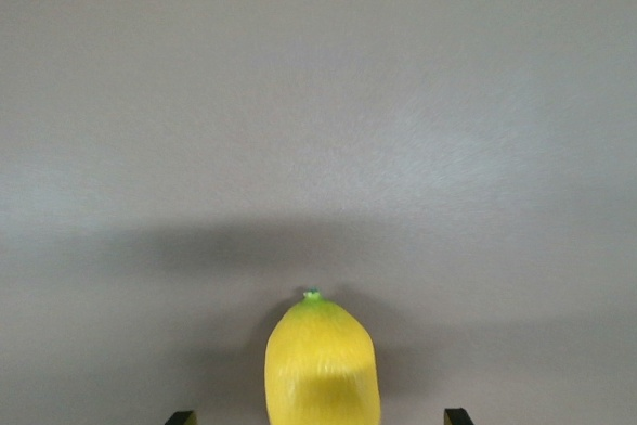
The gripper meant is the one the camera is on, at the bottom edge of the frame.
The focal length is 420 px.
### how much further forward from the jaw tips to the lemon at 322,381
0.030 metres.

